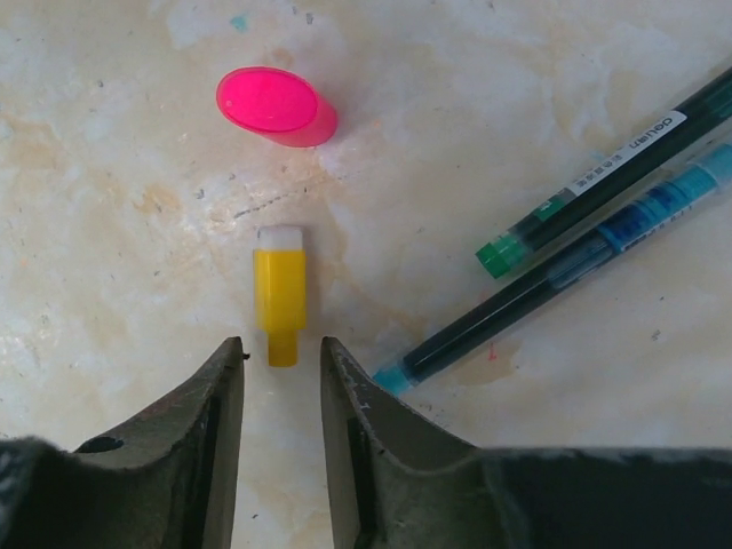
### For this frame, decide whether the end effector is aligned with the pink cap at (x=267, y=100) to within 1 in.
no

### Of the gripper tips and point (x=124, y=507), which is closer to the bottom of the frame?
Point (x=124, y=507).

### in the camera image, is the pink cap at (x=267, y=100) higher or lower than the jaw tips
Higher.

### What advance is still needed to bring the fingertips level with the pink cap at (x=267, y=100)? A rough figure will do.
3 cm.

